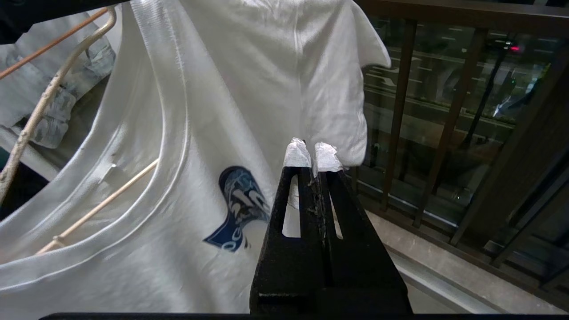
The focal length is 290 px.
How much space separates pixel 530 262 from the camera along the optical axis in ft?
2.631

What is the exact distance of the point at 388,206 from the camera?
3.449 feet

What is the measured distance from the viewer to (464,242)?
917mm

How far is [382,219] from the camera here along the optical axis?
105.6cm

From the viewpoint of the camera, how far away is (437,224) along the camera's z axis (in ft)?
3.109

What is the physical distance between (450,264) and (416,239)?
12.2 centimetres

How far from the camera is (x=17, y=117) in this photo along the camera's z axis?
76.9 cm

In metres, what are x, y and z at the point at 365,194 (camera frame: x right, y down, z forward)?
(0.308, 0.129, 1.104)

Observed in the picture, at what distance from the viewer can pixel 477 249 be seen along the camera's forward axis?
0.895 meters

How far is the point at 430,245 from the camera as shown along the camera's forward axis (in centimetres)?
95.3

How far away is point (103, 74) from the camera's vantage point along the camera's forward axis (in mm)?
835

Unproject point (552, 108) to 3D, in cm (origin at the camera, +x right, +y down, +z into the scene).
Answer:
(49.2, -9.7, 52.4)

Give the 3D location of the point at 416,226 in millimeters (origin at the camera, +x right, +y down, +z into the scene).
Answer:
(456, 226, 996)
